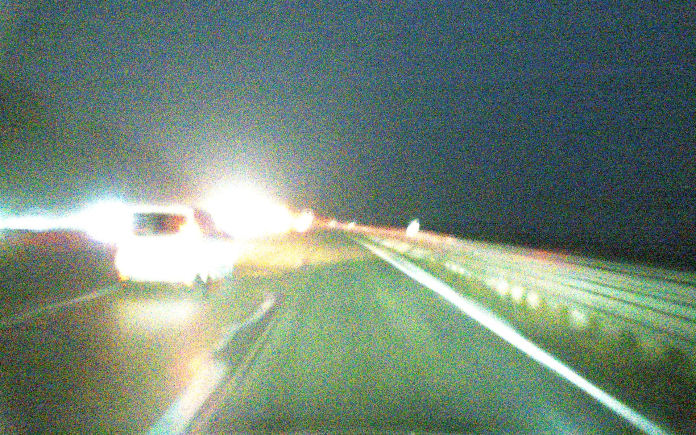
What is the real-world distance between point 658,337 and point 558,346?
4.38ft

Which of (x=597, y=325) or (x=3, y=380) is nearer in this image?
(x=3, y=380)

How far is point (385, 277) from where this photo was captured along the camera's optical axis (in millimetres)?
16242

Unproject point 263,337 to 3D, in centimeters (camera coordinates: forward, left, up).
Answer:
(765, 118, -154)

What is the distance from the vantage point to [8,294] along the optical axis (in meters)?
11.8

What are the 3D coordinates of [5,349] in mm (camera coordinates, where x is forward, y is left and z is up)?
(6874, 4089, -1516)

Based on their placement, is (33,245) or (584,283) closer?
(584,283)

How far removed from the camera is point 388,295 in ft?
41.3

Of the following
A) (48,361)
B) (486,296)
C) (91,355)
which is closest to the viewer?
(48,361)

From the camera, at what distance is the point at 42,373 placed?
5.90 metres

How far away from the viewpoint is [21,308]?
9750mm

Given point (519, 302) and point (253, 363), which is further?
point (519, 302)

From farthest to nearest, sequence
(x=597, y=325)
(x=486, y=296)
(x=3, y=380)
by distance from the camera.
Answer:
(x=486, y=296), (x=597, y=325), (x=3, y=380)

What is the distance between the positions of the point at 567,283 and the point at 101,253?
8034 mm

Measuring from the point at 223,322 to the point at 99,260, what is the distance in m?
3.31

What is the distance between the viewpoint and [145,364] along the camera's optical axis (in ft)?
20.5

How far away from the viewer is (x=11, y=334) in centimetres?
785

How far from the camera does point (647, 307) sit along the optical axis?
21.4ft

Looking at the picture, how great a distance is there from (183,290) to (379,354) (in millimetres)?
5208

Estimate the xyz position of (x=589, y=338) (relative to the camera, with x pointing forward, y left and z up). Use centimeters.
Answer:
(765, -308, -155)

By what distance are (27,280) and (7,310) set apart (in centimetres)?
561

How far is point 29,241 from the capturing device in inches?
1041

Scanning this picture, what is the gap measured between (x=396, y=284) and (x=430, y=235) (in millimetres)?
11311
